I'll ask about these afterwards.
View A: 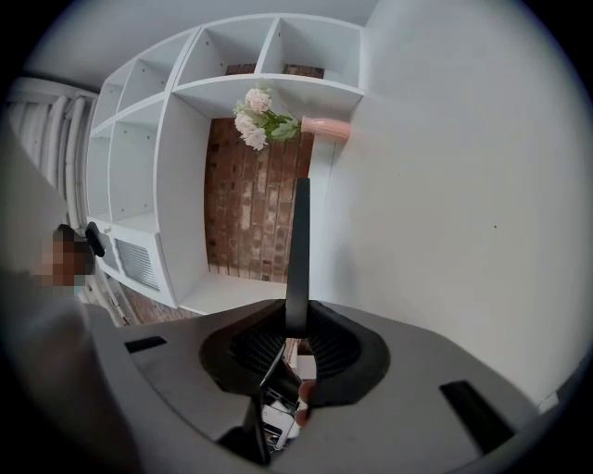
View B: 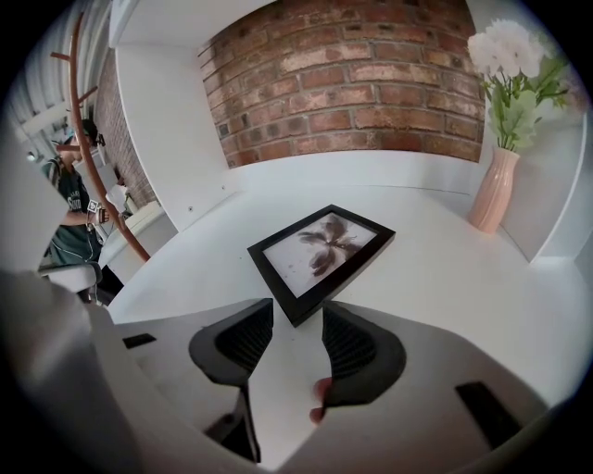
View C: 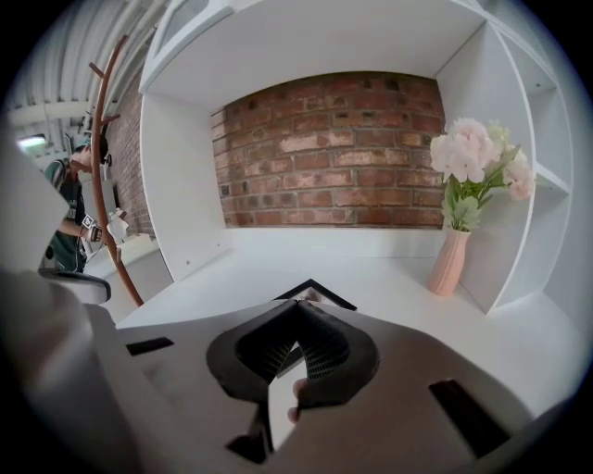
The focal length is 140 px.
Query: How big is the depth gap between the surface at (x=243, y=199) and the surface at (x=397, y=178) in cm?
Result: 16.2 centimetres
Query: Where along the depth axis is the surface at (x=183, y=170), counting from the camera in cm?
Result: 30.9 centimetres
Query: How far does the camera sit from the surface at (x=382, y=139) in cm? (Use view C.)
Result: 32.3 centimetres
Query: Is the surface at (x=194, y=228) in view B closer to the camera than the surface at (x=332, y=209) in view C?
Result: yes
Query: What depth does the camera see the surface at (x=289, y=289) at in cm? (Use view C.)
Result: 28.0 centimetres
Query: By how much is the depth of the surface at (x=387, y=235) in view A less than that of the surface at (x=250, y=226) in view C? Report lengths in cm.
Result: 37.1 centimetres
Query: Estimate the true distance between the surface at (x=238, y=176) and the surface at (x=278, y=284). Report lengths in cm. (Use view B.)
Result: 39.7 centimetres
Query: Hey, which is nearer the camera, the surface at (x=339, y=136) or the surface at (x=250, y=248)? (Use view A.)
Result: the surface at (x=339, y=136)
